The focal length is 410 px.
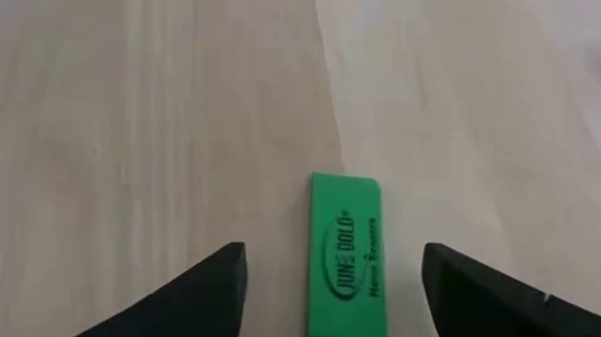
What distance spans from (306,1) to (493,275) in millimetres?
127

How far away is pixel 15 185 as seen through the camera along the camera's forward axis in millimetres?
114

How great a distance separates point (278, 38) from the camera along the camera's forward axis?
15.4cm

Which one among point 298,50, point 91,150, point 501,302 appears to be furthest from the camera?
point 298,50

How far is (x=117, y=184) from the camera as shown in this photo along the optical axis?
4.64 inches

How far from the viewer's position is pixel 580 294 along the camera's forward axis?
4.68 inches

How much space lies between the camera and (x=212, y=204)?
0.12 meters

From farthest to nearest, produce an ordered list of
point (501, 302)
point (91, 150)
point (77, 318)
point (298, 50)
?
1. point (298, 50)
2. point (91, 150)
3. point (77, 318)
4. point (501, 302)

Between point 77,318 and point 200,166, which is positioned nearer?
point 77,318

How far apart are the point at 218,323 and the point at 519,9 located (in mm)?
179

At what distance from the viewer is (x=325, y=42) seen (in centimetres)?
15.6

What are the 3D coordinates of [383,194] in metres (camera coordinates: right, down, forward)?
(0.026, 0.008, 0.127)

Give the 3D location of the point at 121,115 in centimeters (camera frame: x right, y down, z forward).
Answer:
(-5.7, -1.7, 12.9)

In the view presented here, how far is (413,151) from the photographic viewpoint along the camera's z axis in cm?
13.7

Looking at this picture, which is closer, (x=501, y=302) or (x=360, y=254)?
(x=501, y=302)

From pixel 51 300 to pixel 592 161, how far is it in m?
0.17

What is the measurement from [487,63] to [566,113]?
0.03 meters

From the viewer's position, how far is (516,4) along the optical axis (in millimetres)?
182

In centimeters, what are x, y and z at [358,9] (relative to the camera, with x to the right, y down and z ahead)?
(2.3, -6.3, 16.7)

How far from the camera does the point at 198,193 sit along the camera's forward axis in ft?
0.39

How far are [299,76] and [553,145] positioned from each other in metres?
0.09

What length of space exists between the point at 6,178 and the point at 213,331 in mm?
82

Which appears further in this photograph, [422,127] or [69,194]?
[422,127]
